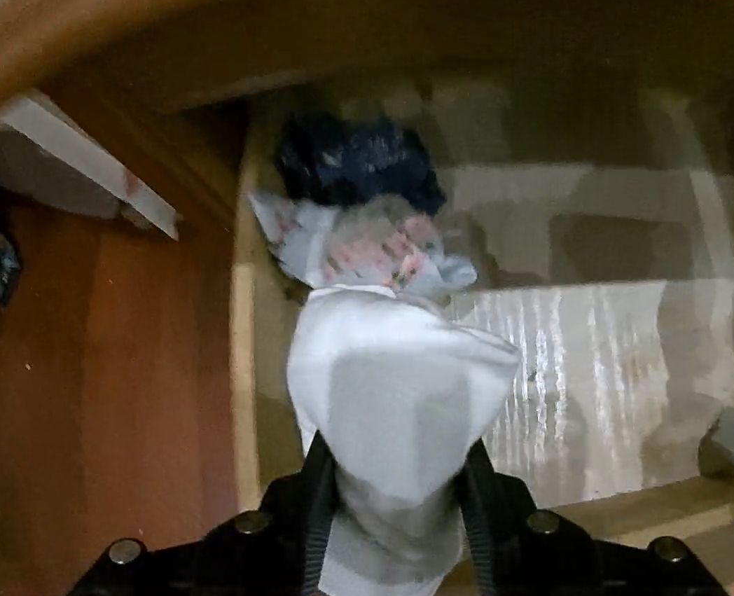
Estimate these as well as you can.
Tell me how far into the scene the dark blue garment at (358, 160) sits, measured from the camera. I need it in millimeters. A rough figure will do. 215 mm
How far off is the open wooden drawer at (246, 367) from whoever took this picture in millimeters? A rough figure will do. 181 mm
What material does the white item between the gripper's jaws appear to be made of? It appears to be made of soft fabric.
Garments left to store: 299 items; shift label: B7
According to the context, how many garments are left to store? 299 items
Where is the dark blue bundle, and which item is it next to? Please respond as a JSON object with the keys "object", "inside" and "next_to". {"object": "dark blue bundle", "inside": "drawer", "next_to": "pale cloth with a pink pattern"}
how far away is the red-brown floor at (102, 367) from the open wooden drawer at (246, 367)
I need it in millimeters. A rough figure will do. 522 mm
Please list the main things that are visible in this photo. Gripper, white cloth, patterned cloth, dark blue bundle, drawer, floor
